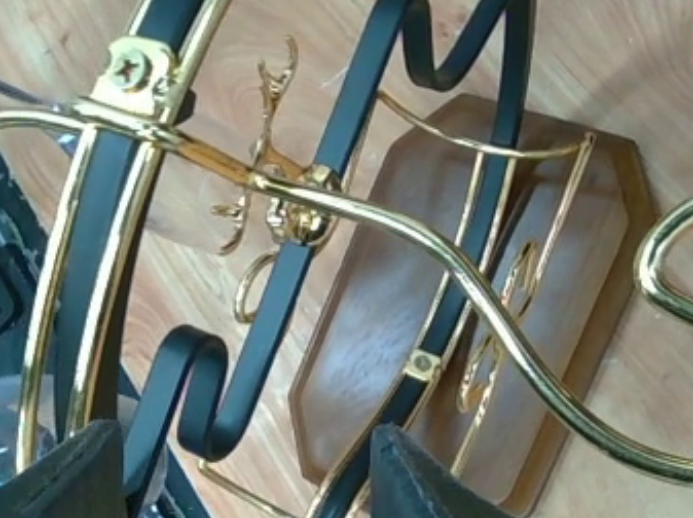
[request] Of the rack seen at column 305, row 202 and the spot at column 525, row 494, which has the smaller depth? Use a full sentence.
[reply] From the camera's viewpoint, the closer of the rack seen at column 305, row 202 and the spot at column 525, row 494 is the rack seen at column 305, row 202.
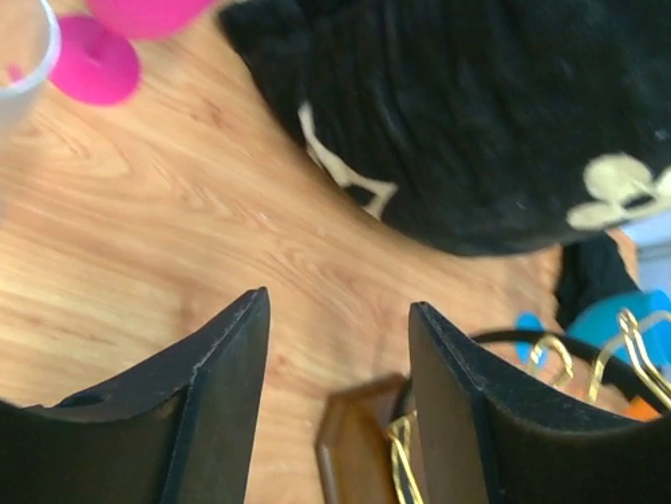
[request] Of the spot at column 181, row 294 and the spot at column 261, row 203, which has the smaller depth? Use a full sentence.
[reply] From the camera's viewpoint, the closer of the spot at column 181, row 294 and the spot at column 261, row 203 is the spot at column 181, row 294.
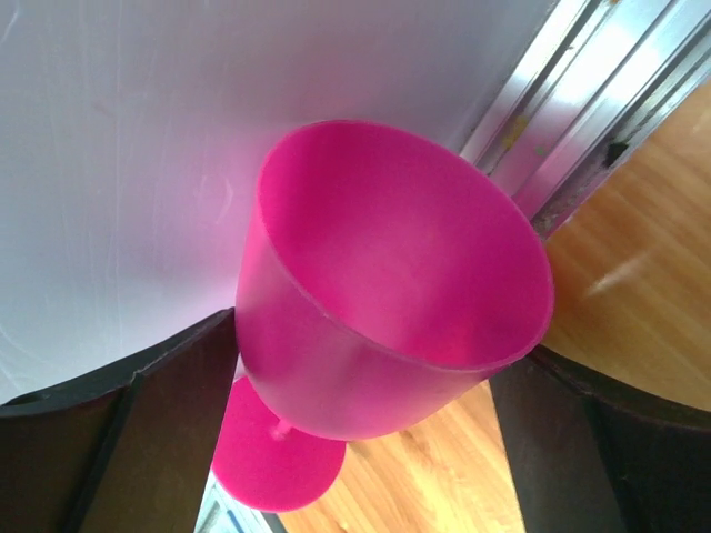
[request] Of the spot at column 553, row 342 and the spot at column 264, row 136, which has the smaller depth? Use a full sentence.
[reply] From the camera's viewpoint, the closer of the spot at column 553, row 342 and the spot at column 264, row 136 is the spot at column 264, row 136.
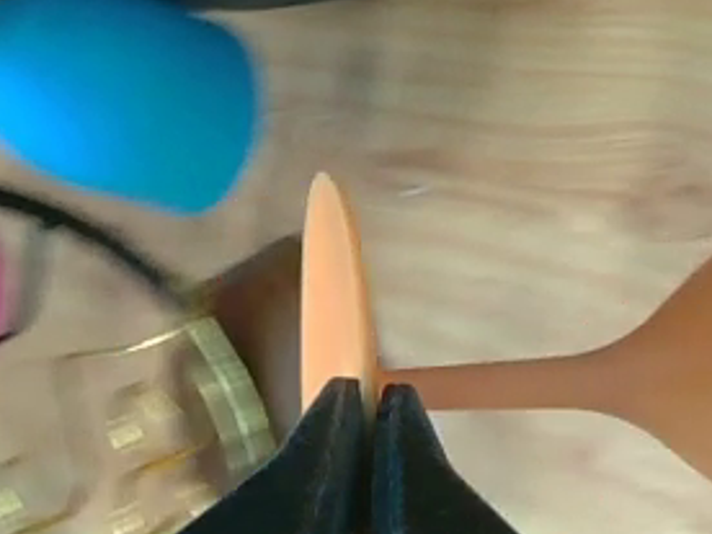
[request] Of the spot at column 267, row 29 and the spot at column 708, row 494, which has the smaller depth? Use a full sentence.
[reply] From the camera's viewpoint, the closer of the spot at column 267, row 29 and the spot at column 708, row 494 is the spot at column 708, row 494.
